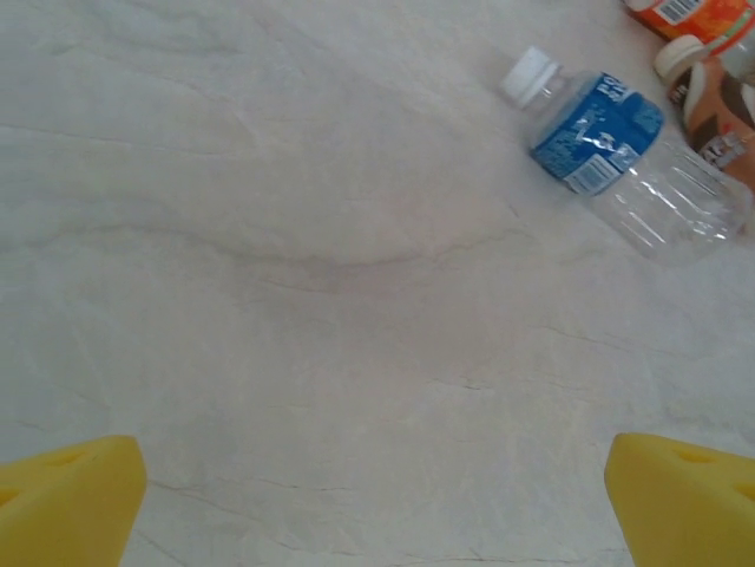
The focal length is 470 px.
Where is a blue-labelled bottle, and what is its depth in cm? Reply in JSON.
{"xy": [598, 138], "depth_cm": 25.9}
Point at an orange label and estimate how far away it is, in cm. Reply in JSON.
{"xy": [720, 23], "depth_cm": 35.9}
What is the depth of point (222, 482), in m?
0.194
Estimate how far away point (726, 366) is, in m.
0.308
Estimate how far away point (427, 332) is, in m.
0.245
